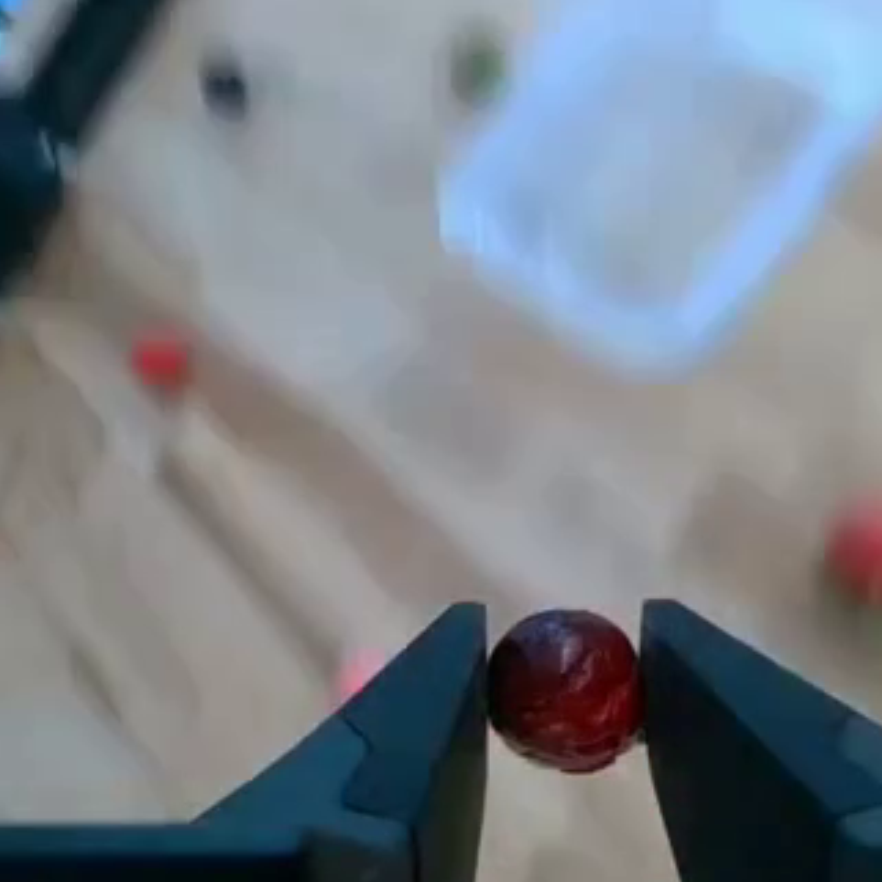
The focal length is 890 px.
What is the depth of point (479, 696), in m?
0.09
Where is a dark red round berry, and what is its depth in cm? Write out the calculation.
Pixel: (561, 677)
Edge pixels: (564, 611), (564, 770)
Apparent size = 770 − 611 = 159 px
True size ≈ 1.8 cm
Distance = focal length × true size ÷ apparent size = 890 × 1.8 ÷ 159 = 10.1 cm
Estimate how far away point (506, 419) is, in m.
0.36
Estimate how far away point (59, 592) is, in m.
0.46
